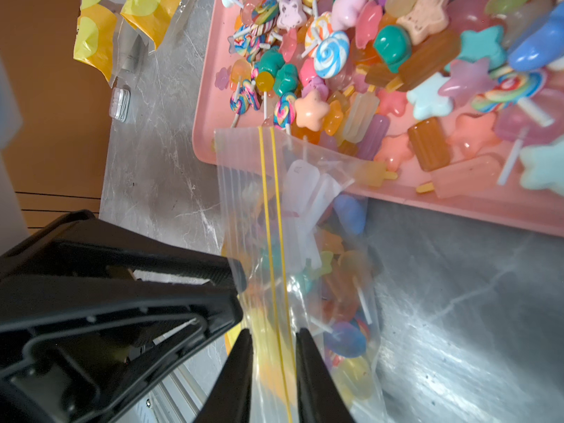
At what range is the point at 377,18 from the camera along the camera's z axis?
136mm

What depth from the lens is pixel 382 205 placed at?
0.510ft

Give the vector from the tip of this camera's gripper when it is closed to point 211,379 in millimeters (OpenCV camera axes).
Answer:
(-73, 119, 159)

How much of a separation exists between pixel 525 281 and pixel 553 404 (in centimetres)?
4.8

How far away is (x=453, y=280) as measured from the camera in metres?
0.131

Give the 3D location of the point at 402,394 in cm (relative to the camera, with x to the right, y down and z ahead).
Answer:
(7.0, 10.0, 14.4)

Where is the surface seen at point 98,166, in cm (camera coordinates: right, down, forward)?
(-45.2, -10.4, 56.4)

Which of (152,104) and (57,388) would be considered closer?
(57,388)

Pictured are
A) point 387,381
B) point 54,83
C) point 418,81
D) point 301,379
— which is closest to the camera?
point 301,379

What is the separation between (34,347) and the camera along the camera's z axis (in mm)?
78

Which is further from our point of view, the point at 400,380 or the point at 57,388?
the point at 400,380

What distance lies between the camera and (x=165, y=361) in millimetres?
102

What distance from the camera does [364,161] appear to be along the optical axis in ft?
0.500

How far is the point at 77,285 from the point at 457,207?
0.167m

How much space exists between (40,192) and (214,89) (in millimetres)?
520

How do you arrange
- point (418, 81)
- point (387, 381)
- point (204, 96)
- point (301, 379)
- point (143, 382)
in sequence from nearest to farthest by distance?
point (301, 379) → point (143, 382) → point (418, 81) → point (387, 381) → point (204, 96)

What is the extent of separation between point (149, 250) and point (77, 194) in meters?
0.621

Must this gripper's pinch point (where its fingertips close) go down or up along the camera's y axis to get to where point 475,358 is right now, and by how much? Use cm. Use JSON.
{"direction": "down", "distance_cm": 2.0}

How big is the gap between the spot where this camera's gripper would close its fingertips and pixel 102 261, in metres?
0.086

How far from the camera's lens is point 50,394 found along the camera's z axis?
8.8cm

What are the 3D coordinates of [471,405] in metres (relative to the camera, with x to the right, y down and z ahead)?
(0.095, 0.091, 0.125)

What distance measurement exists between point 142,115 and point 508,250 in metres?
0.501

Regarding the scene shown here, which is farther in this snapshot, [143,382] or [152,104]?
[152,104]

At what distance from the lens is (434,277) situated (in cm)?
13.7

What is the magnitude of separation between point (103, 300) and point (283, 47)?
7.81 inches

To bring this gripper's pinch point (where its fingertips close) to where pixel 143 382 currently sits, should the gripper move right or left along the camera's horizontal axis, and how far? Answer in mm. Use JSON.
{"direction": "left", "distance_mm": 58}

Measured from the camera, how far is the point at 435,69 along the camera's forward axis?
124mm
